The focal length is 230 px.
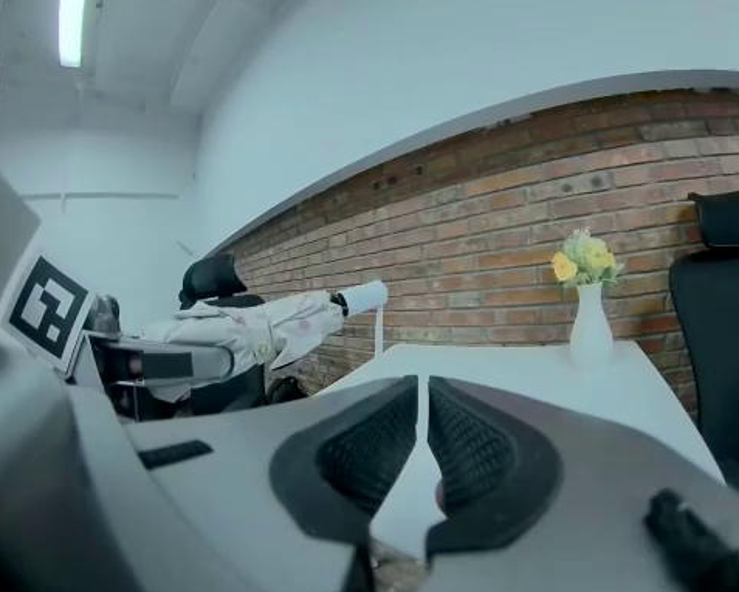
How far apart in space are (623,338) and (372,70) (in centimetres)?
120.0

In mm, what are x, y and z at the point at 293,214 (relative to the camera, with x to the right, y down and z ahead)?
(-437, -442, 1272)

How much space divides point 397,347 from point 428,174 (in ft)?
2.124

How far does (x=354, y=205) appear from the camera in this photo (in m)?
0.963

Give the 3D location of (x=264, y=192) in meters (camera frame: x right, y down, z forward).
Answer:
(-0.595, -0.541, 1.198)

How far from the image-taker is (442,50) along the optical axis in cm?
44.9

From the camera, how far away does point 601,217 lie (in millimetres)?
404

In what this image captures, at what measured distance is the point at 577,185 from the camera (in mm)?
428

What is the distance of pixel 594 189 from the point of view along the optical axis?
40.0cm

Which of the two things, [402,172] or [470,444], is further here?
[402,172]

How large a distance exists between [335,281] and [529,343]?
0.854 m

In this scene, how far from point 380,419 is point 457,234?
2.329 ft

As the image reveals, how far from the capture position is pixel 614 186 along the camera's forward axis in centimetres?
36.1

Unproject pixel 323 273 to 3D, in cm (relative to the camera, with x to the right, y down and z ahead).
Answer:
(-23.2, -10.9, 118.0)

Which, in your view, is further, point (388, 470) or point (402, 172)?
point (402, 172)

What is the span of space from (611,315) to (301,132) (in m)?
1.356

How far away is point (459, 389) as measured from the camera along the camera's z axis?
95 mm

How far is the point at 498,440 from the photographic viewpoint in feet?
0.207

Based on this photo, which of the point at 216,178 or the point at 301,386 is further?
the point at 216,178

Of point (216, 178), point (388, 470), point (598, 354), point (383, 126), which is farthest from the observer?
point (216, 178)

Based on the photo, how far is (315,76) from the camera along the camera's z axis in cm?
81.0

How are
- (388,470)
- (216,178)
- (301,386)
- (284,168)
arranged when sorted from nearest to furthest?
(388,470)
(284,168)
(301,386)
(216,178)

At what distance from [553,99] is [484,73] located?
0.202m
